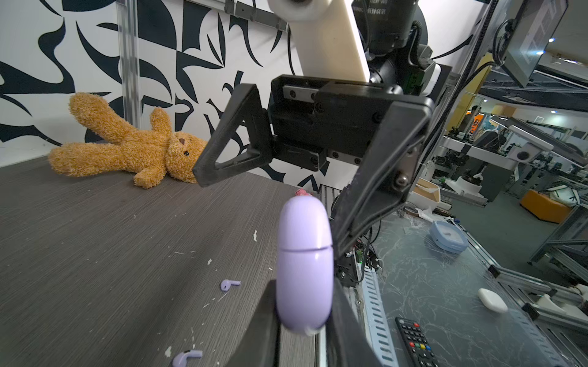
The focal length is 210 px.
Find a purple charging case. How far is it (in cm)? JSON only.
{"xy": [304, 264], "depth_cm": 6.5}
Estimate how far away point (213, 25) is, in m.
0.64
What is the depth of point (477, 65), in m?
0.57
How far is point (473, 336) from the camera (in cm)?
39.3
